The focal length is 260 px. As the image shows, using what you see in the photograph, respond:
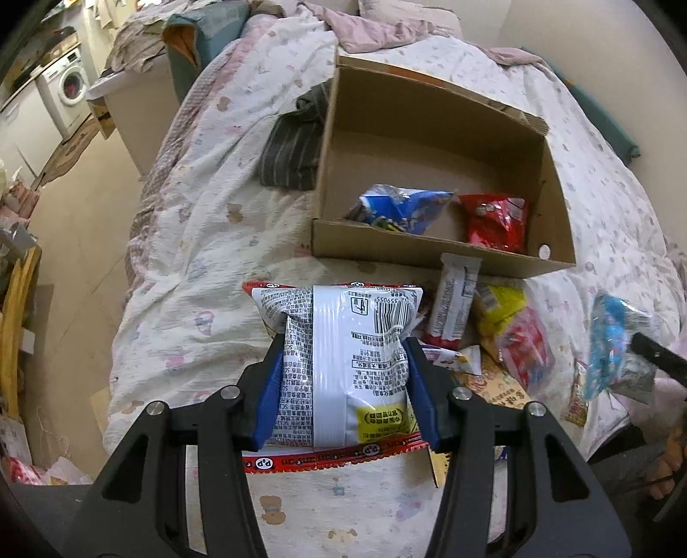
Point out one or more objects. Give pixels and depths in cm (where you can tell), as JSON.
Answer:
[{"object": "dark folded cloth", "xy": [292, 150], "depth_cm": 28.3}, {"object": "white patterned quilt", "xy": [206, 258], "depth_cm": 24.8}, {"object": "red bag", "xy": [494, 219], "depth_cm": 26.6}, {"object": "washing machine", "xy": [65, 90]}, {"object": "blue bag", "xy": [399, 206], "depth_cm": 19.9}, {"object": "cardboard box", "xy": [430, 253], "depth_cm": 21.9}]

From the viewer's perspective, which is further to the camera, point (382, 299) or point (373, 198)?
point (373, 198)

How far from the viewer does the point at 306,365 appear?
0.096m

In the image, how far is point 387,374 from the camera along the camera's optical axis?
98 mm

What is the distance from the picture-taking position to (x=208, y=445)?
5.1 cm

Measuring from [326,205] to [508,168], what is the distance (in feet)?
0.927

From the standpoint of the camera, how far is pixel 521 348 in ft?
0.662

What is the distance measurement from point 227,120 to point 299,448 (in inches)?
15.53

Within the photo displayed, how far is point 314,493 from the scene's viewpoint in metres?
0.157

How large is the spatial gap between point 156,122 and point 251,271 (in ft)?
2.328

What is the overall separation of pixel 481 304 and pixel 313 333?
0.190 meters

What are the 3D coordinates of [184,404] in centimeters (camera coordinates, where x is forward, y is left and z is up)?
(17.9, 13.9, -11.2)

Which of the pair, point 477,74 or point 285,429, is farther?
point 477,74

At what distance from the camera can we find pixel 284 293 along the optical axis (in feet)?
0.389

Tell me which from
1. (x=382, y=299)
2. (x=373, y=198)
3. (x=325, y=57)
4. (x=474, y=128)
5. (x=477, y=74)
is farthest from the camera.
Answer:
(x=477, y=74)

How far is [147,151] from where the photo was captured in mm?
625

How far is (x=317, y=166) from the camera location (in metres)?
0.293

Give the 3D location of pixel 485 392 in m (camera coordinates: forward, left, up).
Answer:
(0.194, -0.124, -0.104)
